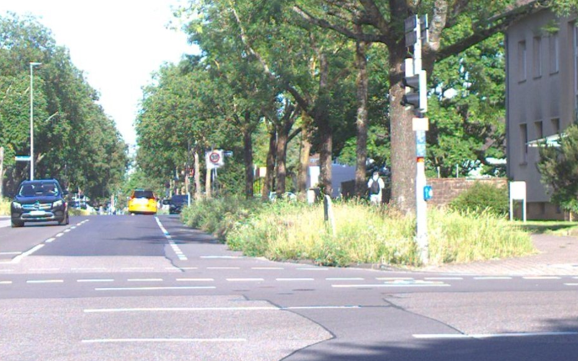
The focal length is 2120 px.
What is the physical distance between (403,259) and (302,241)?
3.84 m

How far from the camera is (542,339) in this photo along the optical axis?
18743 mm

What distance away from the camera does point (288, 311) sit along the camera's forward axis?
22.2 m

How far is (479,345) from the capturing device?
18.0m

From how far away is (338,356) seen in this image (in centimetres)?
1684

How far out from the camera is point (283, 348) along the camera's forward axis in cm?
1771

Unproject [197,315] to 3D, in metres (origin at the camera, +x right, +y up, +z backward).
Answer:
(-0.94, -1.38, -21.85)

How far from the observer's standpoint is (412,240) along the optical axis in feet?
109

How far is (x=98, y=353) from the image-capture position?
17.2m

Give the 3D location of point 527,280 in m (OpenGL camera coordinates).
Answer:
(3.16, -1.32, -28.37)

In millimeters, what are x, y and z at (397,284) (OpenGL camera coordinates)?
(1374, -1319, -27105)

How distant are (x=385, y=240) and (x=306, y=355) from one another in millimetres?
16832

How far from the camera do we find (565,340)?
1866 centimetres

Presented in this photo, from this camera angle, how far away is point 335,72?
64765 mm
